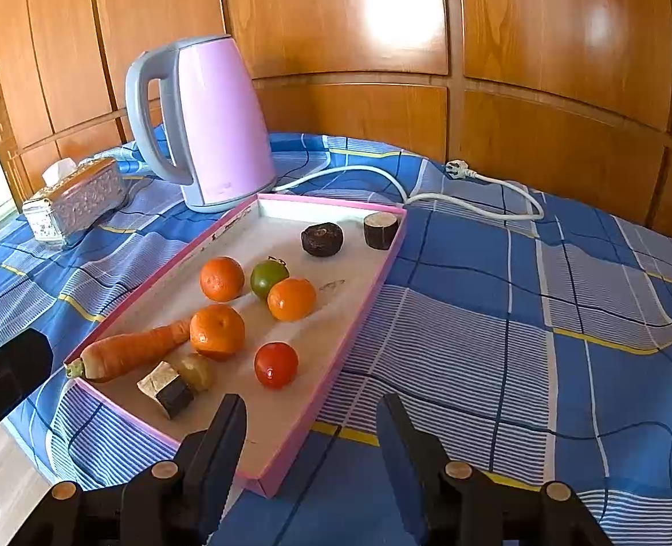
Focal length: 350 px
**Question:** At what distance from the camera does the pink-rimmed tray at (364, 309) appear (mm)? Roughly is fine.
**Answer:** 256 millimetres

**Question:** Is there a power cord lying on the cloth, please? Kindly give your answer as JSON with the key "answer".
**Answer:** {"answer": "yes"}

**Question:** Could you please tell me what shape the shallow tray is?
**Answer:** The shallow tray is rectangular.

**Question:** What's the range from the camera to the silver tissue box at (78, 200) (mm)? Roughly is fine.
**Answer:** 452 millimetres

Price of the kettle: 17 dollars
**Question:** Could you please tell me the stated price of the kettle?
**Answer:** 17 dollars

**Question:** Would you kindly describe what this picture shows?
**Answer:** A shallow pink-edged tray of fruit and vegetables sits on a blue patterned cloth near an electric kettle and a tissue box, with dark gripper fingers in the foreground.

